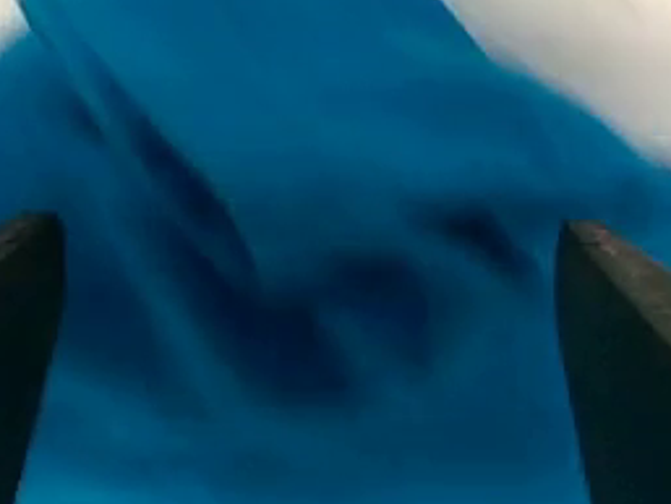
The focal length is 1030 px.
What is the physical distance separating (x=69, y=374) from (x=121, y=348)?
1.1 cm

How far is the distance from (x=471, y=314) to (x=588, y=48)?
0.157 feet

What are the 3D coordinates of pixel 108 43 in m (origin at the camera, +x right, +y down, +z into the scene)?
(-0.033, -0.030, 0.146)

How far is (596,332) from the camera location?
0.408 ft

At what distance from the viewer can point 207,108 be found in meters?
0.15

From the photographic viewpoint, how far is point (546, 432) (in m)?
0.19

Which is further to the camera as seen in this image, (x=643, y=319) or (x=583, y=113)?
(x=583, y=113)

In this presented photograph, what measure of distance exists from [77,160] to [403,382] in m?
0.07

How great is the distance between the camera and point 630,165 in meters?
0.16

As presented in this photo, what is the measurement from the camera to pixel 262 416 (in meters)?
0.18

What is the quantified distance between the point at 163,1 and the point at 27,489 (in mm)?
93

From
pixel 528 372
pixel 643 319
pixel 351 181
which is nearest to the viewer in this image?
pixel 643 319

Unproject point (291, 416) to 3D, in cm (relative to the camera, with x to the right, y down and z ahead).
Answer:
(-0.7, 2.8, 17.9)

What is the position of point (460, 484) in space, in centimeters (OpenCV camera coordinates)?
(2.2, 4.1, 18.8)

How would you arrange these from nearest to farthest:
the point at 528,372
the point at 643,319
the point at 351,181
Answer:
the point at 643,319 → the point at 351,181 → the point at 528,372

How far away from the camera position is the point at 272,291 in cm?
16.7

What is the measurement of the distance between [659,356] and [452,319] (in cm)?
7.3

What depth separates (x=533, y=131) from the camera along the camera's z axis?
6.19 inches

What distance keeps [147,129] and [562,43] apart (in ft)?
0.22

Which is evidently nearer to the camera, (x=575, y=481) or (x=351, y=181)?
(x=351, y=181)

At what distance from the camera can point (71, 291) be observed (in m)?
0.17

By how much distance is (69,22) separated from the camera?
0.14 m
